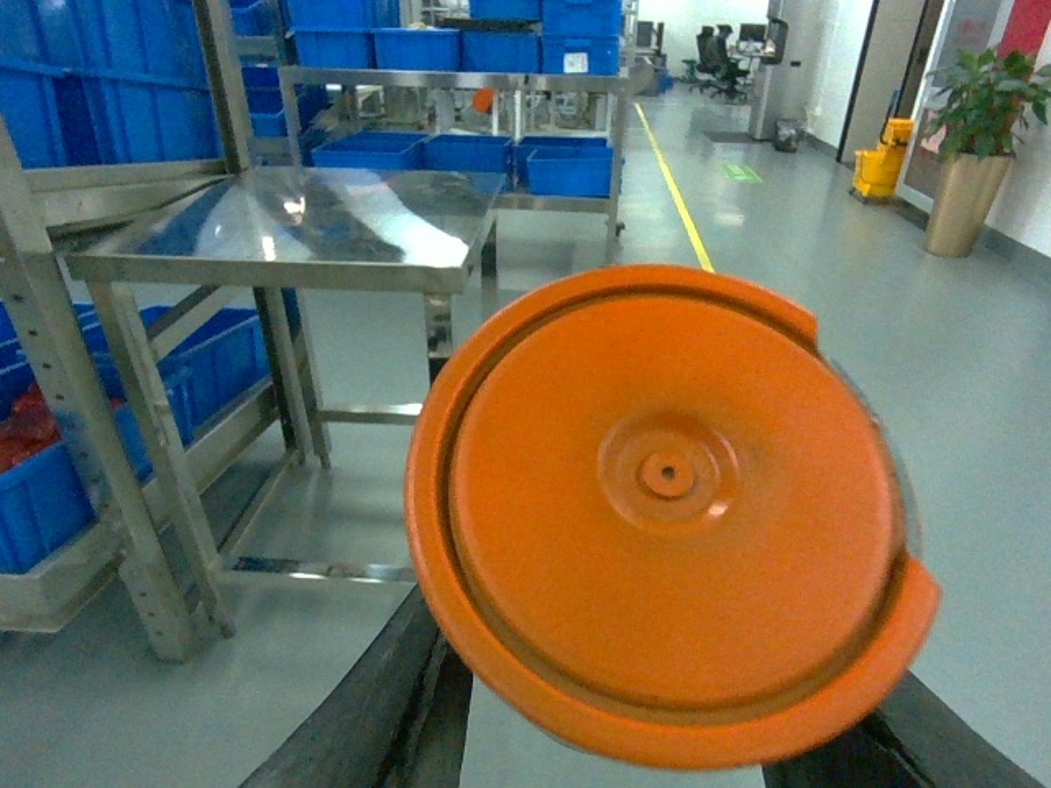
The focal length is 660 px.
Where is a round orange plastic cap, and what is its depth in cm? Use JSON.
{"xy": [654, 504], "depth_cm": 6.7}
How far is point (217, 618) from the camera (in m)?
1.256
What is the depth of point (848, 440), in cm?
6.6
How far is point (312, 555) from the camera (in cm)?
150.4
